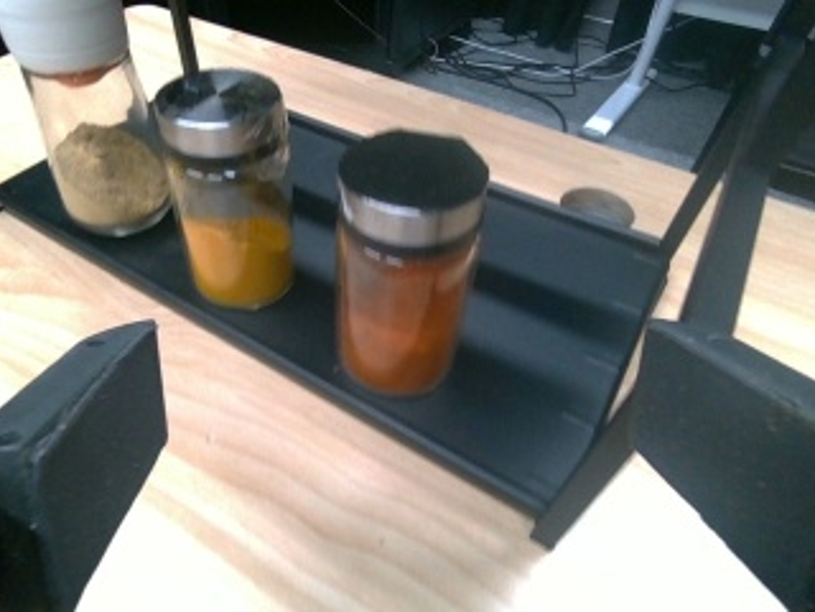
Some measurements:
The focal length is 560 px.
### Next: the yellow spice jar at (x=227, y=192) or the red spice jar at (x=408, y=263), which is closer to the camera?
The red spice jar

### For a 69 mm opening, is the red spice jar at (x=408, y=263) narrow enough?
Yes

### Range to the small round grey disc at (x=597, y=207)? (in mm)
372 mm

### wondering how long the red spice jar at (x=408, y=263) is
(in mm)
112 mm

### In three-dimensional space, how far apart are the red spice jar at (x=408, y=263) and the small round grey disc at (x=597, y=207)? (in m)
0.236 m

